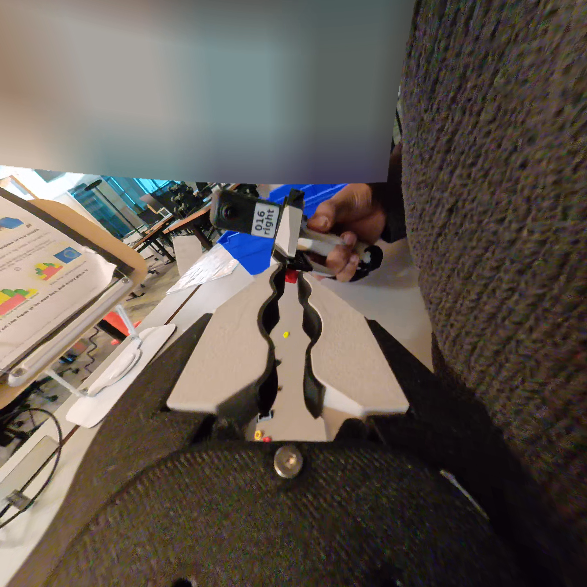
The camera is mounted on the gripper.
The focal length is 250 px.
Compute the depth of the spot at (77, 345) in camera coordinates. 344.1 cm
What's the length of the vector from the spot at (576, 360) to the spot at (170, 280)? 428.1 cm
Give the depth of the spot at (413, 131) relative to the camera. 9.3 cm
